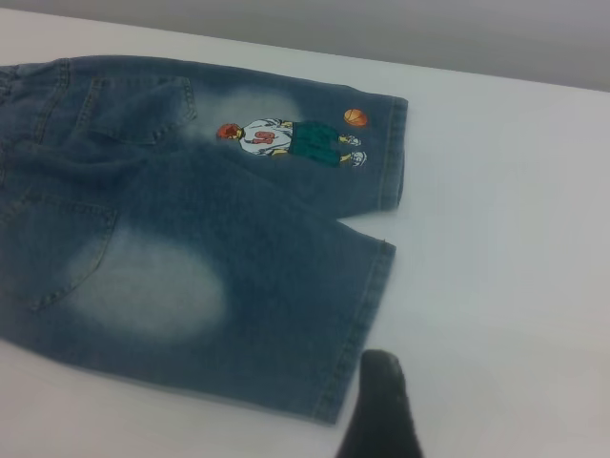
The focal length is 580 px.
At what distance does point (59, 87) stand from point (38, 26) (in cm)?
18.3

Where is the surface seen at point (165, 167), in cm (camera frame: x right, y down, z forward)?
(-14.4, -7.1, 62.2)

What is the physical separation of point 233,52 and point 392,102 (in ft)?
0.766

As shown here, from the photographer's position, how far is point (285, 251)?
0.556 metres

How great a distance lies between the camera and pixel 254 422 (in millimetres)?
468

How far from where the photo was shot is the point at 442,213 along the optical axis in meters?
0.605

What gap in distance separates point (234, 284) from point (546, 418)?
0.930 feet

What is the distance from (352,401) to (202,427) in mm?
122

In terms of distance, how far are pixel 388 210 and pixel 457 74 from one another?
26.3 centimetres

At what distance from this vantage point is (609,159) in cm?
65.4

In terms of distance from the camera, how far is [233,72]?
731mm

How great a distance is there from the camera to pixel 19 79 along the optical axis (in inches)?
28.69

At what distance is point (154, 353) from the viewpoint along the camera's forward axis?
49.3 cm

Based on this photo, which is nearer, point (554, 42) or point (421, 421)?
point (421, 421)

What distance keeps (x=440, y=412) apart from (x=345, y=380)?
8.0 centimetres

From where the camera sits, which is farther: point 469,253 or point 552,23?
point 552,23

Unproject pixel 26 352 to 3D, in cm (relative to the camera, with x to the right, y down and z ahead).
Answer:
(-23.7, 10.3, 50.7)

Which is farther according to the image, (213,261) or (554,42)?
(554,42)

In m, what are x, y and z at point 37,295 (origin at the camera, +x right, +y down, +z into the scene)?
(-0.235, 0.055, 0.523)

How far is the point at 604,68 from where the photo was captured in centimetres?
77.9

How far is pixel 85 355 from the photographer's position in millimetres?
497
